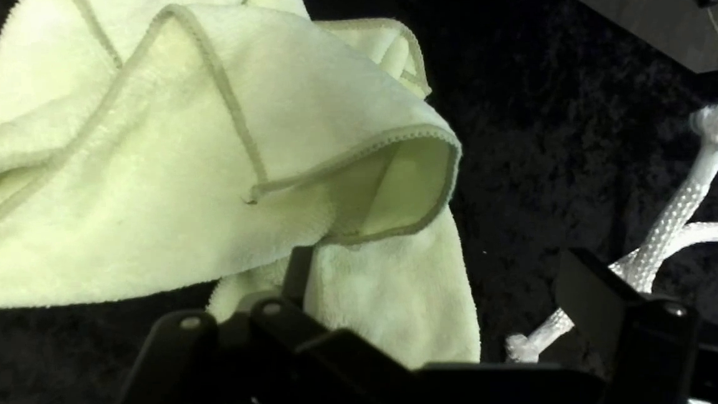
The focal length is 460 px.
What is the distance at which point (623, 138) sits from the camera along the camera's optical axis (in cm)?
31.8

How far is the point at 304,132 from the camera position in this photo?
19.0 cm

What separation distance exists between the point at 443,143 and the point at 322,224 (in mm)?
66

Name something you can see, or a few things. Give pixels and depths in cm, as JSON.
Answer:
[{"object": "crumpled pale yellow cloth", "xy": [157, 222], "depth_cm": 19.2}]

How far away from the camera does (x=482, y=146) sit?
277mm

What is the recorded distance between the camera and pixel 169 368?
0.092 meters

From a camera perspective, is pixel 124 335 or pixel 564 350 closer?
pixel 124 335

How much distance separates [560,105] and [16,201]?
30.0cm

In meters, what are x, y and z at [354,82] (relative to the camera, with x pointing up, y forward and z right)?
(0.048, 0.182, -0.002)

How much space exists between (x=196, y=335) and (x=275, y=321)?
0.018 meters

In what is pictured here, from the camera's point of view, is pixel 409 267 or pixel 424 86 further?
pixel 424 86

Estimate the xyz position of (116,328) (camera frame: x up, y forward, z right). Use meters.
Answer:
(-0.057, 0.203, -0.109)

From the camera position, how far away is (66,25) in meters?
0.199

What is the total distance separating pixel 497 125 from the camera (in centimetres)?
28.3

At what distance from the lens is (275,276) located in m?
0.210

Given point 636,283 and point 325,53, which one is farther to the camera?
point 636,283

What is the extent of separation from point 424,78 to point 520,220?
0.105m

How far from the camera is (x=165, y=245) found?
193 millimetres
